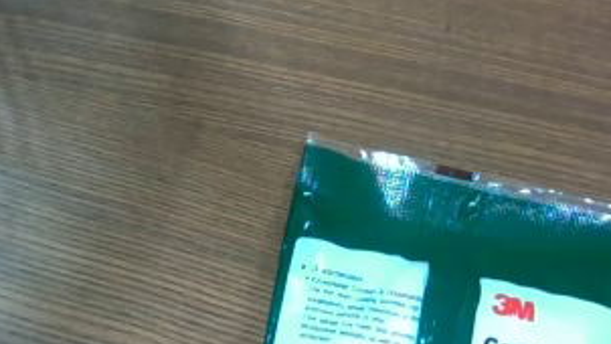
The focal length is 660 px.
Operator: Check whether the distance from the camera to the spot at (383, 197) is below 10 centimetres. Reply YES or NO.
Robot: NO.
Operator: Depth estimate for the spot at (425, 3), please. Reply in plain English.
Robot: The camera is 30.5 centimetres from the spot at (425, 3).
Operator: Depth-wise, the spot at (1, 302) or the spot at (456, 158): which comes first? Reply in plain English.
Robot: It looks like the spot at (1, 302) is nearer.
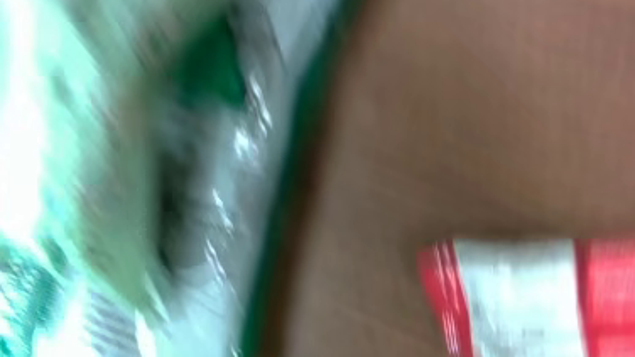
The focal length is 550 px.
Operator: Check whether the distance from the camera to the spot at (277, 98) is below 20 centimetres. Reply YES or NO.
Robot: YES.
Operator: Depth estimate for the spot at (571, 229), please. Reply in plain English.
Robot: The camera is 12.4 centimetres from the spot at (571, 229).
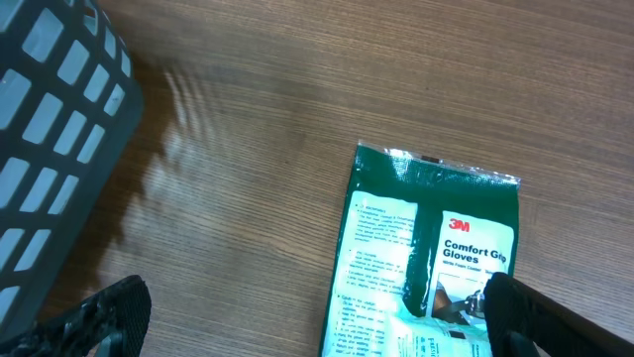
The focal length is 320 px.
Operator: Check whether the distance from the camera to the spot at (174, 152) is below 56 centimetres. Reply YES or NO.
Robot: YES.
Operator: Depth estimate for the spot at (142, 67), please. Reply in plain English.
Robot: The camera is 28.5 centimetres from the spot at (142, 67).
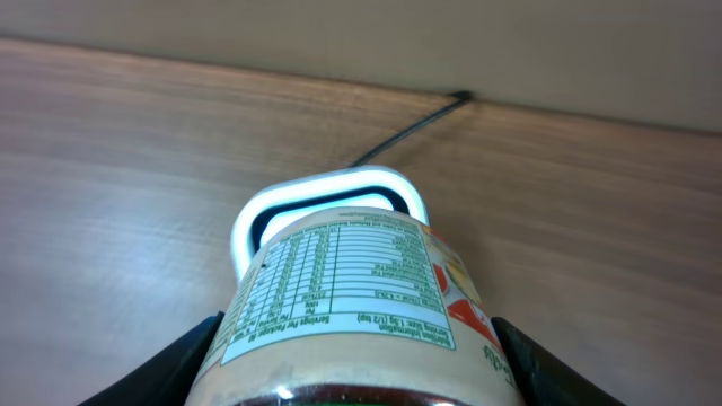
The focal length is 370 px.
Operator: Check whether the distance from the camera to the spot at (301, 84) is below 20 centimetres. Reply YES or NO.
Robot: NO.
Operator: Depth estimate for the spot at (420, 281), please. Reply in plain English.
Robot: The camera is 7.5 centimetres from the spot at (420, 281).
